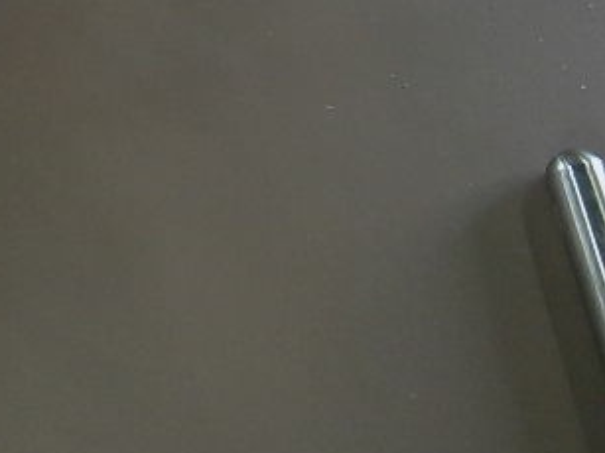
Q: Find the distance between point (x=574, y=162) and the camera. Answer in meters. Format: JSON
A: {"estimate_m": 0.389}
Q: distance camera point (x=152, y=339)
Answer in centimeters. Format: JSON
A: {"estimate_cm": 37.4}
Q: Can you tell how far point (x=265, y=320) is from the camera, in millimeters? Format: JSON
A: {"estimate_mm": 380}
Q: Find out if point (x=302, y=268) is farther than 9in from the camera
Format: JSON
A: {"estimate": true}
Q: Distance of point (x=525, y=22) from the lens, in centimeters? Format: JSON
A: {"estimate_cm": 41.3}
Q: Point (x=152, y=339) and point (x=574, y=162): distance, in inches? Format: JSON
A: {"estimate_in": 7.3}
